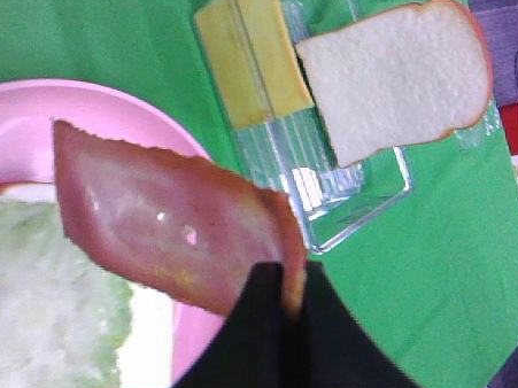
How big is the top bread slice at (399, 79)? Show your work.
True span ≈ 13.1 cm
Endpoints: (318, 108), (486, 48)
Span in the image = √((486 − 318)² + (108 − 48)²) = 178 px
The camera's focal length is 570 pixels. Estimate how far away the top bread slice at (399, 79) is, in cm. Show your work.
Depth = focal length × true span ÷ span in the image = 570 × 13.1 ÷ 178 = 41.9 cm
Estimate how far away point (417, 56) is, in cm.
40.4
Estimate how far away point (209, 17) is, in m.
0.37
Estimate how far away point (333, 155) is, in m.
0.46
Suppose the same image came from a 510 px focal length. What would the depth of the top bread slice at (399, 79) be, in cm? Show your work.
Depth = focal length × true span ÷ span in the image = 510 × 13.1 ÷ 178 = 37.5 cm
